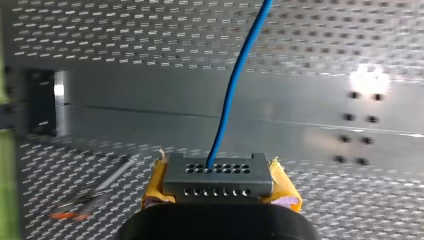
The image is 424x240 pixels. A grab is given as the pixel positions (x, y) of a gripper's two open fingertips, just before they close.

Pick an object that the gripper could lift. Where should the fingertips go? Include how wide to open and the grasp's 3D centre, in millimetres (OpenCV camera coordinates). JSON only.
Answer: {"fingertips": [[54, 200], [113, 202]], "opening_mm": 69, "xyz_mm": [-144, 81, 336]}

